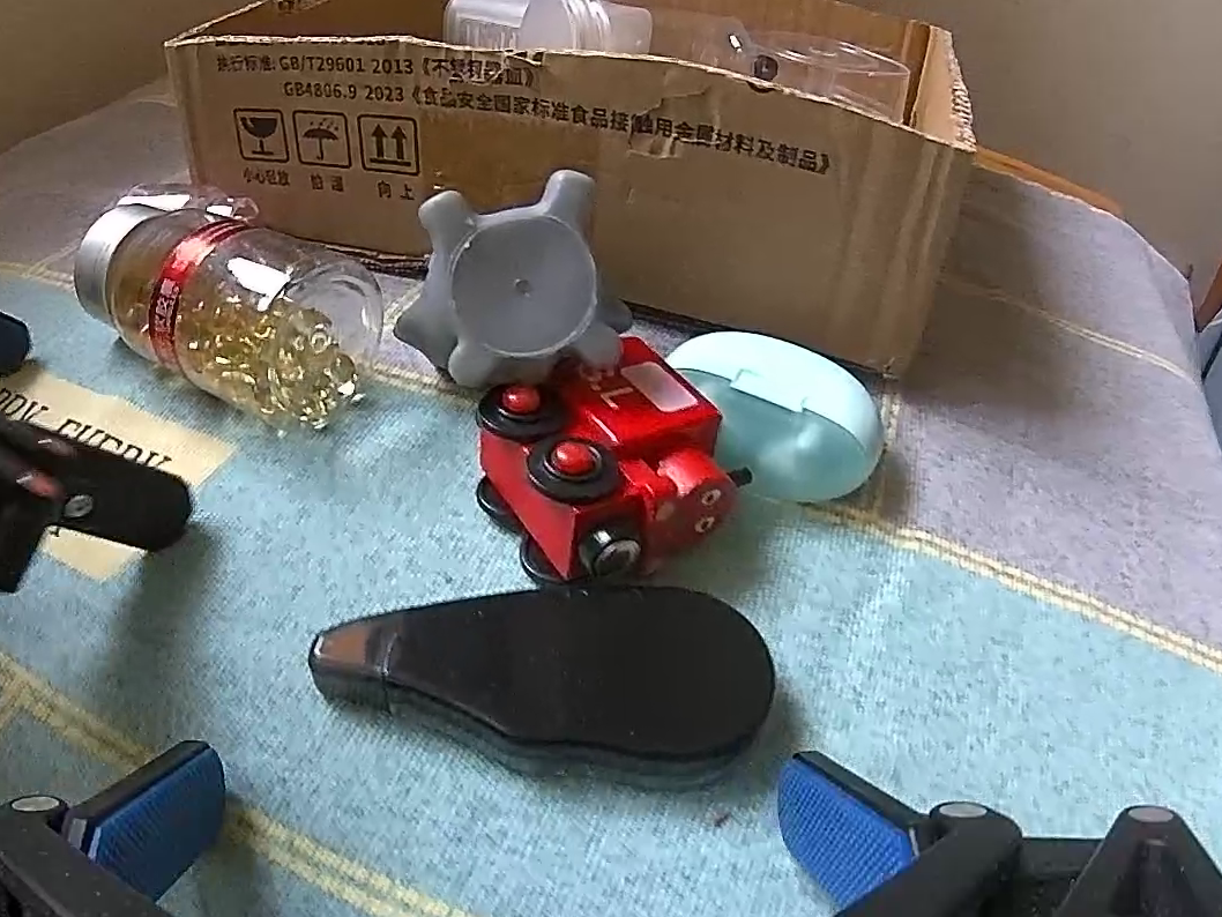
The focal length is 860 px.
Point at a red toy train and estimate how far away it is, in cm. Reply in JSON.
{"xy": [600, 470], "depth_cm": 16.5}
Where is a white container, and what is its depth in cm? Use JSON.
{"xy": [497, 16], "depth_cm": 34.6}
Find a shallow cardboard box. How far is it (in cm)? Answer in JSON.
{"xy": [747, 204], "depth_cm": 20.7}
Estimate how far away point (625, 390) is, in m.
0.18
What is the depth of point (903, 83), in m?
0.31
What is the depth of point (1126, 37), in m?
0.68
